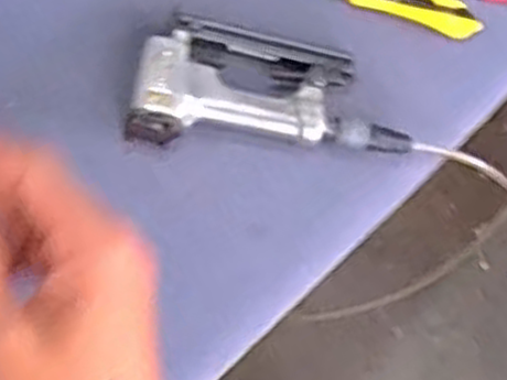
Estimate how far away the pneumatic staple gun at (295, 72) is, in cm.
76.6
